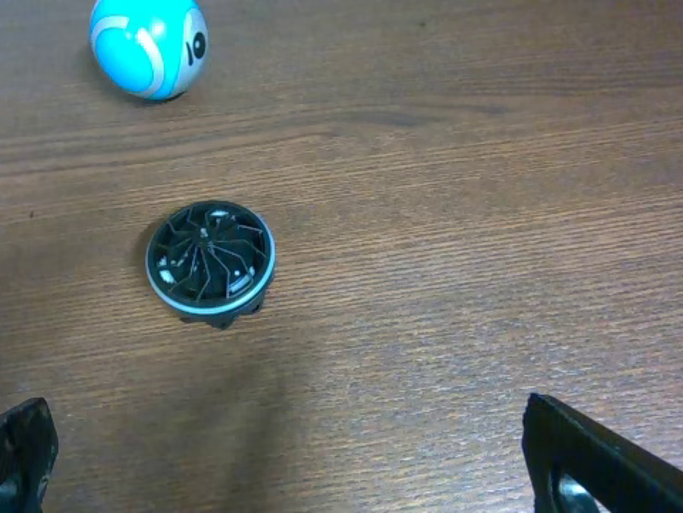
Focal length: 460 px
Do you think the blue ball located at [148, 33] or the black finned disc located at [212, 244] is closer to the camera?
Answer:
black finned disc
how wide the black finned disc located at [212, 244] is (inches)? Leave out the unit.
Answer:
2.0
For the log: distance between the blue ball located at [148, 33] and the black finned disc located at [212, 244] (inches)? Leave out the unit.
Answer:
4.4
